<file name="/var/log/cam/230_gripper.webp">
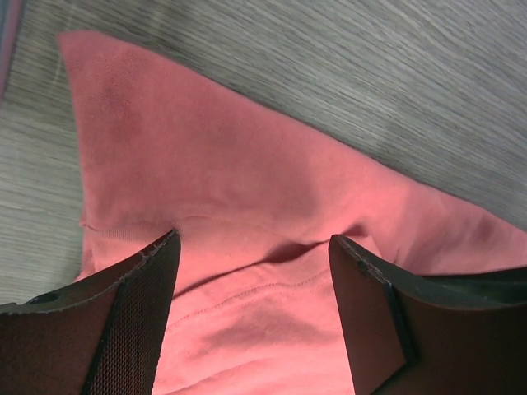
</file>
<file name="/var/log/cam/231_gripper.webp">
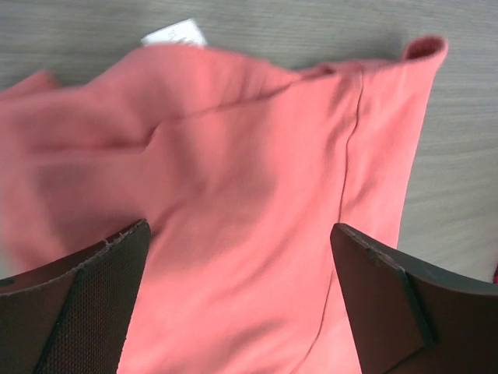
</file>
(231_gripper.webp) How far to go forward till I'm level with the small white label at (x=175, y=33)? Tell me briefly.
About 64mm along the axis.
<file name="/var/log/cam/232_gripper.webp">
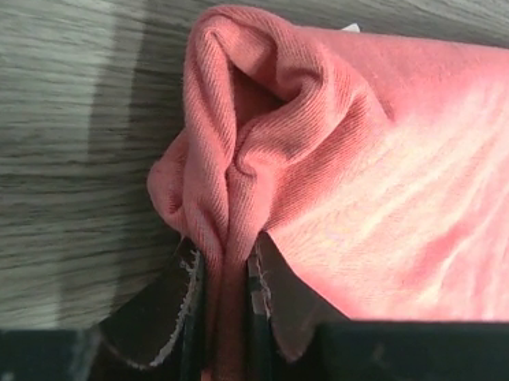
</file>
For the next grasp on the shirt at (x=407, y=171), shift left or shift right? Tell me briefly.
Right for the shirt at (x=407, y=171).
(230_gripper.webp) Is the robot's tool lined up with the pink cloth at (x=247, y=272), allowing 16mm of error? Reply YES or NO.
NO.
